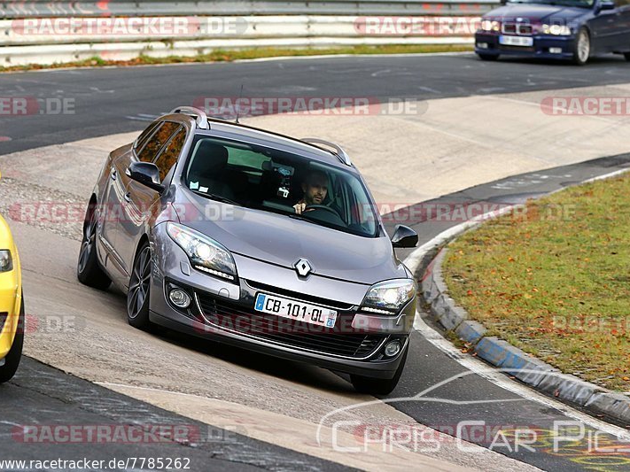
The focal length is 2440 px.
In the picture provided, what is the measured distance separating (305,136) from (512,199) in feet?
14.4

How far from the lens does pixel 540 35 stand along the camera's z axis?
54830 millimetres

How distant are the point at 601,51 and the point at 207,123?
131 feet

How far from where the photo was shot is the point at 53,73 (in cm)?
4358

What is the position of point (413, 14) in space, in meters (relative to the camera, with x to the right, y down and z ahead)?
(2.51, -5.66, 62.35)

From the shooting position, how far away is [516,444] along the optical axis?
1504 cm

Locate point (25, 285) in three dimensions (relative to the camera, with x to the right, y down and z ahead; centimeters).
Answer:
(-219, 37, 1840)

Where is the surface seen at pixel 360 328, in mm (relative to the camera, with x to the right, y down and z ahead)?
(301, 620, 16251)

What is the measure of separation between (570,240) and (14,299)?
15.8 m

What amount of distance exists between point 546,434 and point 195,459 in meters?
4.93

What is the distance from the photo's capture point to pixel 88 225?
2140 cm

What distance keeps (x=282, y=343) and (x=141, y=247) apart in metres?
1.99

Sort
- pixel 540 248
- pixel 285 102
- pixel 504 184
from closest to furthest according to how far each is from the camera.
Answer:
pixel 540 248 < pixel 504 184 < pixel 285 102

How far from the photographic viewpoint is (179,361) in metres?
15.3

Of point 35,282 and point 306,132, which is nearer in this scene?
point 35,282

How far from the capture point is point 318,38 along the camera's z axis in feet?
190

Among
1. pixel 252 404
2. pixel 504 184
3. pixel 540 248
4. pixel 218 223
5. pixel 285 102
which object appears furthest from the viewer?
pixel 285 102

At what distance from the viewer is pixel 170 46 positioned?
165 feet

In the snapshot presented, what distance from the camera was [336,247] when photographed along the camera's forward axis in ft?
55.7

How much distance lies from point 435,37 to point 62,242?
40438mm

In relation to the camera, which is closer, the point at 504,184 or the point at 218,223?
the point at 218,223

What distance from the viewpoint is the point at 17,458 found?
10675 mm

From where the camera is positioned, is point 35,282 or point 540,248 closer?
point 35,282
